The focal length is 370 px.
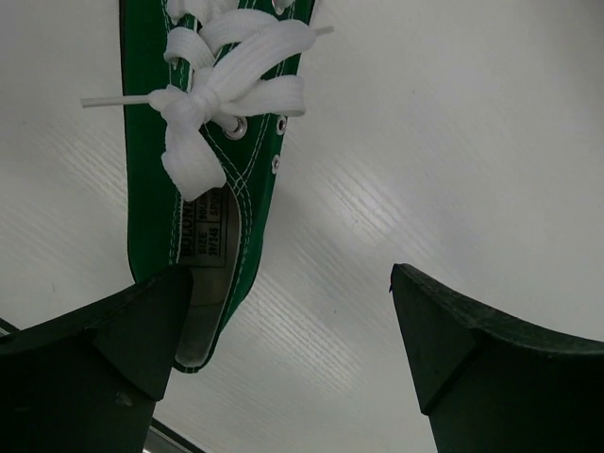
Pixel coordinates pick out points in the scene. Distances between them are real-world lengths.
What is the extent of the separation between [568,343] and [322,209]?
0.16 meters

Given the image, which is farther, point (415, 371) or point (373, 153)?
point (373, 153)

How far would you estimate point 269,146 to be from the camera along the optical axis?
5.92 inches

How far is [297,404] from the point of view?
248mm

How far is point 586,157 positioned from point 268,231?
0.725ft

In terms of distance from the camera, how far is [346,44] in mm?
199

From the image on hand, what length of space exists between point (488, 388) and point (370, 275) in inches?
6.37

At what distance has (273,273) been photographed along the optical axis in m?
0.22

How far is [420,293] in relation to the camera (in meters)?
0.12

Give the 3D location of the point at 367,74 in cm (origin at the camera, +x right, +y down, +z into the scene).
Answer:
(3.5, -8.8, 20.5)

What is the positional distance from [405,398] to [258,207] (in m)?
0.20

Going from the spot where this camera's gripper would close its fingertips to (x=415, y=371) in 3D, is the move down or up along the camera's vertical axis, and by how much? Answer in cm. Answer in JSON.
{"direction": "down", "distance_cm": 3.0}

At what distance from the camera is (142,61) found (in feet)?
0.57

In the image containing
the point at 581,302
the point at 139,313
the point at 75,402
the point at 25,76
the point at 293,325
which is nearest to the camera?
the point at 75,402

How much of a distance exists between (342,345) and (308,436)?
0.07m

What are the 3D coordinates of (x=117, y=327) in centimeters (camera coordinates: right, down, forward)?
(-4.8, 2.4, 9.4)

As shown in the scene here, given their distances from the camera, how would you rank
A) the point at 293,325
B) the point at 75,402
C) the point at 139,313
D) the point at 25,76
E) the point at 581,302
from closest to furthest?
the point at 75,402 < the point at 139,313 < the point at 25,76 < the point at 293,325 < the point at 581,302

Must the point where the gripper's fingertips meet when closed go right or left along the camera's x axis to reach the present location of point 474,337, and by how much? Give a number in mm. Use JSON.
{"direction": "right", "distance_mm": 43}

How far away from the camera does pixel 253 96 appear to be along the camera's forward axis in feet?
0.39

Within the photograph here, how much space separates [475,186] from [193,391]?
221mm

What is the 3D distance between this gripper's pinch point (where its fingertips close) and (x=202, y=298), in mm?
39

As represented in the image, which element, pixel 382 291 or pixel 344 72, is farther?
pixel 382 291

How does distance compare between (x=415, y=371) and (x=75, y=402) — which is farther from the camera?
(x=415, y=371)

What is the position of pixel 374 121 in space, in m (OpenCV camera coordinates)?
(0.040, -0.064, 0.213)

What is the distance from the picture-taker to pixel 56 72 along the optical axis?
0.574 ft

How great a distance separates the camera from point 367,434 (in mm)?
267

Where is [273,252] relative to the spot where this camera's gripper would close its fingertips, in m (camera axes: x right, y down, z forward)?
(-0.013, -0.004, 0.070)
